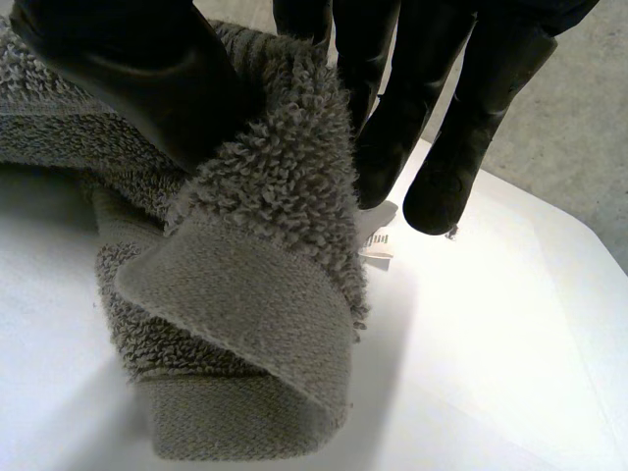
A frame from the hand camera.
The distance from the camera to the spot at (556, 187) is 61.0 centimeters.
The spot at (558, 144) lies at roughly 58.7 centimeters from the camera.
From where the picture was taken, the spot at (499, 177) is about 63.2 centimeters away.
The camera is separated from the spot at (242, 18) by 68.0 centimeters.
